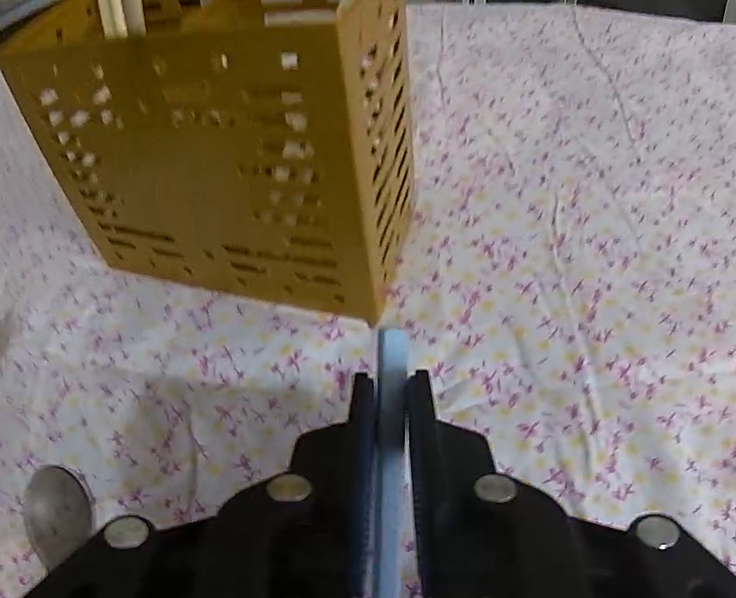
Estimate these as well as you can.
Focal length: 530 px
### Which one's further back, the point at (598,252) or the point at (542,466)?
point at (598,252)

### What's the depth of the point at (573,145) in this frame? Give it in inches. Roughly is fine. Number only.
11

### Tell me if the point at (533,541) is nearer to the camera than 1 inch. (Y/N)
N.

